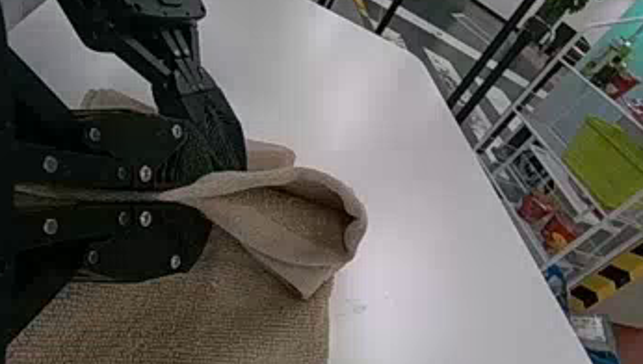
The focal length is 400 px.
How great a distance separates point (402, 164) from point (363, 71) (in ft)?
0.806

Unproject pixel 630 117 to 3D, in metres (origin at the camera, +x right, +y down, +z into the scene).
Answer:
(1.082, -0.226, 1.328)

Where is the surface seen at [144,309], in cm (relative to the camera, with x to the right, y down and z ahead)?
(-9.4, 6.8, 22.0)

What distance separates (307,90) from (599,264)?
1.559 m

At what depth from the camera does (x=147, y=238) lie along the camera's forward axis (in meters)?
0.164

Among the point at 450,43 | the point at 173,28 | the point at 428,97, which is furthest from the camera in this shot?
the point at 450,43

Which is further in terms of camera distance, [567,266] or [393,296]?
[567,266]

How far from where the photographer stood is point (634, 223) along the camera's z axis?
4.480ft

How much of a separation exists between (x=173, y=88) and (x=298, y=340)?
8.06 inches

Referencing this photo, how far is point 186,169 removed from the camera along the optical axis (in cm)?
18.7

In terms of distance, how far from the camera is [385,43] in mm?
884

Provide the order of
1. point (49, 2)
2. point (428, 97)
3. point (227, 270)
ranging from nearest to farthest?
point (227, 270), point (49, 2), point (428, 97)

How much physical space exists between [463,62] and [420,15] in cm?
129.1

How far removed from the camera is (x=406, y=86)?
0.745m

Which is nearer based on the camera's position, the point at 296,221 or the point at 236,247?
the point at 296,221

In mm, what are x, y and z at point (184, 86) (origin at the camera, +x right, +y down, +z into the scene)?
(-104, -73, 318)

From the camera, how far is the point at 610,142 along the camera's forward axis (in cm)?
138.5

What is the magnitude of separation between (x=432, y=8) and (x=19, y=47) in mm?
7537

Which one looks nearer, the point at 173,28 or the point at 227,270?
the point at 227,270

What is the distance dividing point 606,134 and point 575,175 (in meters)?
0.186

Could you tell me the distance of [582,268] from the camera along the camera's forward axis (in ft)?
5.151

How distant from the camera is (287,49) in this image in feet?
1.986

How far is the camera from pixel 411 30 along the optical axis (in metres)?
4.980
